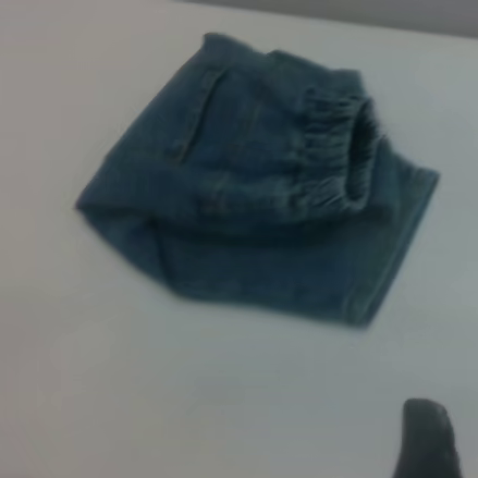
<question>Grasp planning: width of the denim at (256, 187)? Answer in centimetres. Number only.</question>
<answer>28.0</answer>
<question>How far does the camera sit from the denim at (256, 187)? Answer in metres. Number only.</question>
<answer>0.549</answer>
